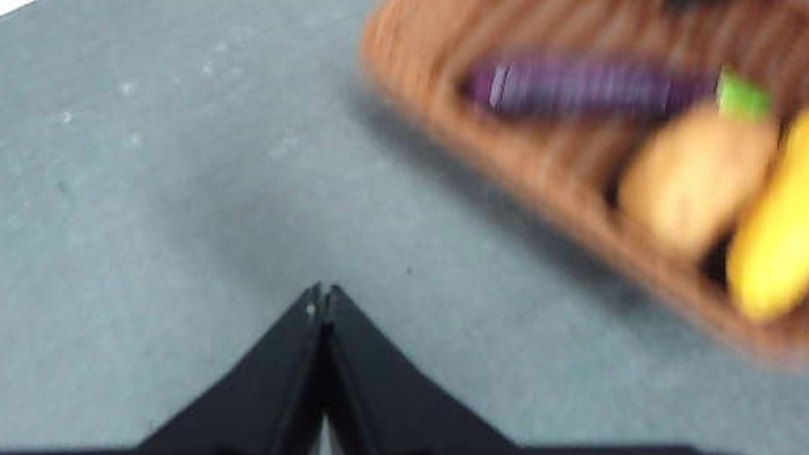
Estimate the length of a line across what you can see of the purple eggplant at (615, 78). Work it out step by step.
Actual size ≈ 4.0 cm
Endpoints: (615, 114), (616, 57)
Apparent size = √((616 - 615)² + (114 - 57)²) = 57 px
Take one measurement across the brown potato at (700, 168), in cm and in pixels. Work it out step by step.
Actual size ≈ 8.4 cm
Endpoints: (651, 233), (738, 119)
Apparent size = √((738 - 651)² + (233 - 119)²) = 143 px
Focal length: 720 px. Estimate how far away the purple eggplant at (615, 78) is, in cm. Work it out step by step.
Distance = focal length · actual size / apparent size = 720 · 4.0 / 57 = 50.5 cm
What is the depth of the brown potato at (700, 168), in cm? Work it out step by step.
Distance = focal length · actual size / apparent size = 720 · 8.4 / 143 = 42.3 cm
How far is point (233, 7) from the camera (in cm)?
75.3
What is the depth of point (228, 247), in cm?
58.2
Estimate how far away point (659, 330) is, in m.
0.488
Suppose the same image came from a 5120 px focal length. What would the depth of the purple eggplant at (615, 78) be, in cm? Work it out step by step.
Distance = focal length · actual size / apparent size = 5120 · 4.0 / 57 = 359.3 cm
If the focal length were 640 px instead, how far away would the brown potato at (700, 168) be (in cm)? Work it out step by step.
Distance = focal length · actual size / apparent size = 640 · 8.4 / 143 = 37.6 cm
